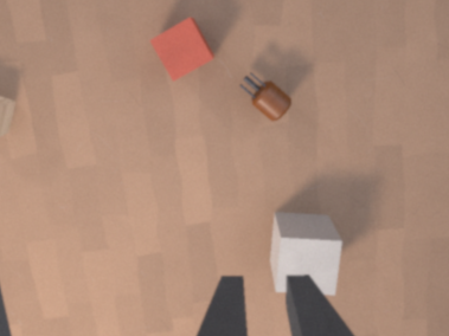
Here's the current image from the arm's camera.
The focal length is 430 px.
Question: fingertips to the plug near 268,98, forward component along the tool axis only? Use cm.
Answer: 24 centimeters

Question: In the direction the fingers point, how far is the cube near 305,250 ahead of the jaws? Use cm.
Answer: 21 centimeters

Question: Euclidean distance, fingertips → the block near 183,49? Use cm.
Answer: 24 centimeters

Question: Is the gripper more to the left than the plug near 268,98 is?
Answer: yes

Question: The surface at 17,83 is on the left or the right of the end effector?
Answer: left

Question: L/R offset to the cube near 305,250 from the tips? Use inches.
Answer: right by 2 inches

